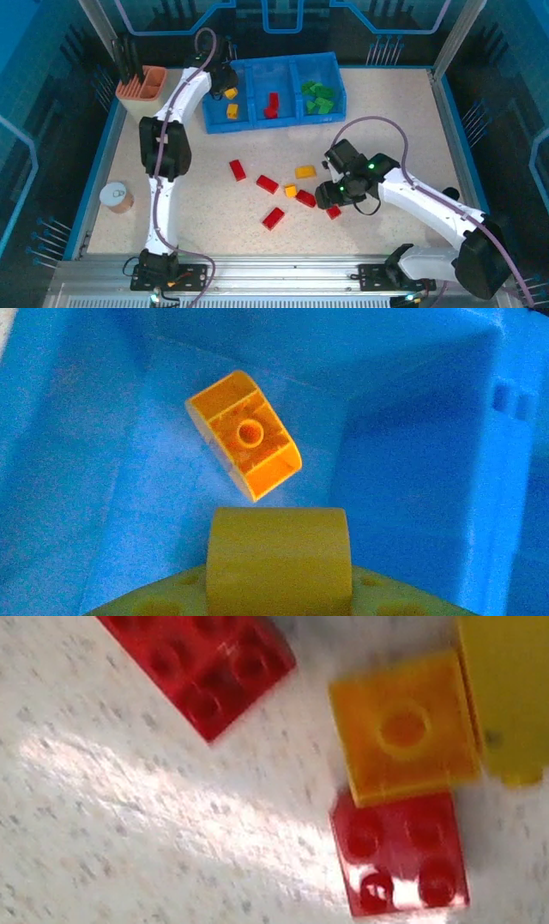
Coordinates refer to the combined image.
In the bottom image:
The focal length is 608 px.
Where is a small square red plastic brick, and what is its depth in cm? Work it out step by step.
Pixel: (399, 852)
Endpoints: (340, 859), (460, 839)
Size in the image = sqrt((460 - 340)^2 + (859 - 839)^2) = 122 px
Actual size ≈ 3.2 cm
Depth = focal length * actual size / size in the image = 608 * 3.2 / 122 = 15.9 cm
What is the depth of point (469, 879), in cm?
17.4
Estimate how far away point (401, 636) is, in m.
0.163
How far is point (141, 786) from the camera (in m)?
0.189
